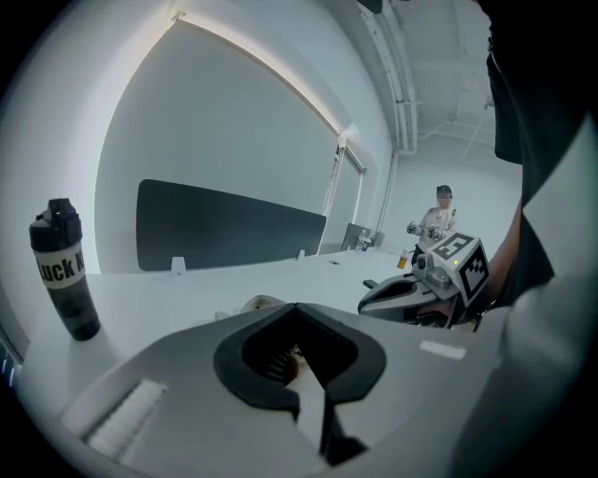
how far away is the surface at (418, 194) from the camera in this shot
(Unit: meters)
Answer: Its depth is about 2.263 m.
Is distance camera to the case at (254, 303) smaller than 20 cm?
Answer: no
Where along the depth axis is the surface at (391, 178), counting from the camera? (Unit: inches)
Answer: I'd estimate 95.9 in.
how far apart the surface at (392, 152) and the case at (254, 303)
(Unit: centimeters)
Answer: Somewhere around 355.7 cm.
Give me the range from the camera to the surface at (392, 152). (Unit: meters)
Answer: Around 2.387 m.
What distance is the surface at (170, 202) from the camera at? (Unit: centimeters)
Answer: Its depth is about 27.3 cm.
